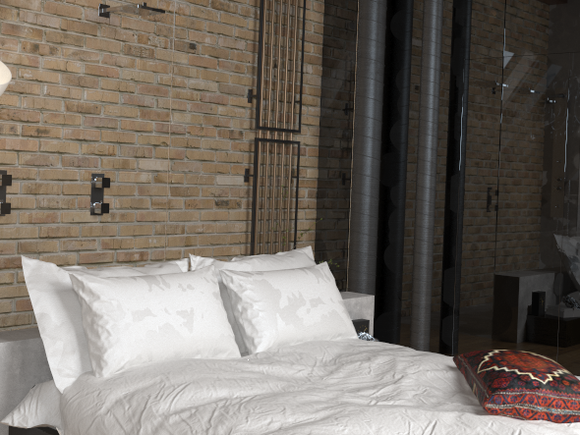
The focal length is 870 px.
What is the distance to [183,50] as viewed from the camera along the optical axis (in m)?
4.23

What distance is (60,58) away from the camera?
374cm

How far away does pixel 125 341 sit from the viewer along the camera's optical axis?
3.32 m

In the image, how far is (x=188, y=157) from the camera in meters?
4.30

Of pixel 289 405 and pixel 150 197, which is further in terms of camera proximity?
pixel 150 197

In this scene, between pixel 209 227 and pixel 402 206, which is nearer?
pixel 209 227

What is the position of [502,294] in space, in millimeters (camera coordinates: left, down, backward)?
(-1364, 491, -5560)

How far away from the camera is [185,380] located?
3.20 meters

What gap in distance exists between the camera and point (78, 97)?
3820 mm

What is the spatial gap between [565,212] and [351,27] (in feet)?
5.64

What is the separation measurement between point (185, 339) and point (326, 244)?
175cm

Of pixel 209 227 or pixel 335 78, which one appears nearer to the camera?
pixel 209 227

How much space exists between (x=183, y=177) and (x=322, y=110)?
1.11 meters

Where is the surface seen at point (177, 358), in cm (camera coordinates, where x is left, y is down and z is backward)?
(44, 56, -347)

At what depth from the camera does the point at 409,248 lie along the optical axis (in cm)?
605

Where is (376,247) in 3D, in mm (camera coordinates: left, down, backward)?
(-602, 212, -6080)

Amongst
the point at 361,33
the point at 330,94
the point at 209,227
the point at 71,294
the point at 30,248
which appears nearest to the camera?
the point at 71,294

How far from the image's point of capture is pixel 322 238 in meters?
5.08

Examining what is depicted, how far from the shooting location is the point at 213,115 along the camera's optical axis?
440cm

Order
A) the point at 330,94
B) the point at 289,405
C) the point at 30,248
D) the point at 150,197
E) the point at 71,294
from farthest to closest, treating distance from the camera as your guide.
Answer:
the point at 330,94 > the point at 150,197 > the point at 30,248 > the point at 71,294 > the point at 289,405

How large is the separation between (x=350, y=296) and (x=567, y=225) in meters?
1.41

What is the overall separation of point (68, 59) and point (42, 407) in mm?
1468

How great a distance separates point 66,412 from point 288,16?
2.53 meters
